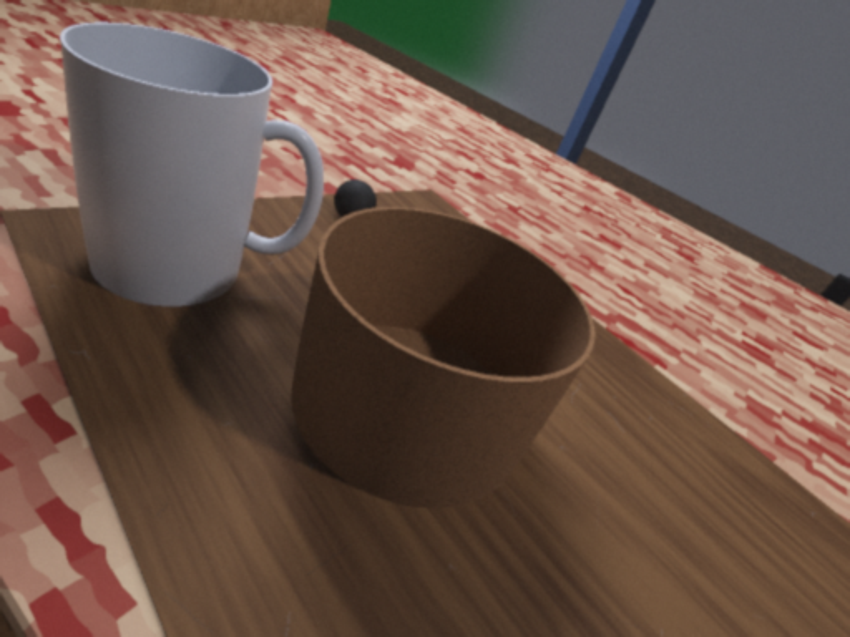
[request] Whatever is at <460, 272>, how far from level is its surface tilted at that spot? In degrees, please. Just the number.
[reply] 90
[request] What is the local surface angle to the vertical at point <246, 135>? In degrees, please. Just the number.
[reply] 1
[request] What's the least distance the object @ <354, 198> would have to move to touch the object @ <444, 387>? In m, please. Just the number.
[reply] 0.121
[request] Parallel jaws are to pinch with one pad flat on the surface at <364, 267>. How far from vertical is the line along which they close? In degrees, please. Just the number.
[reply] 89
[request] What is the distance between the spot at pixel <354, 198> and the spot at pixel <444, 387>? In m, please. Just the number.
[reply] 0.258
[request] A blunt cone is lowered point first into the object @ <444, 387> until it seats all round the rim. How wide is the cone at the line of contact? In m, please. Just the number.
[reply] 0.129
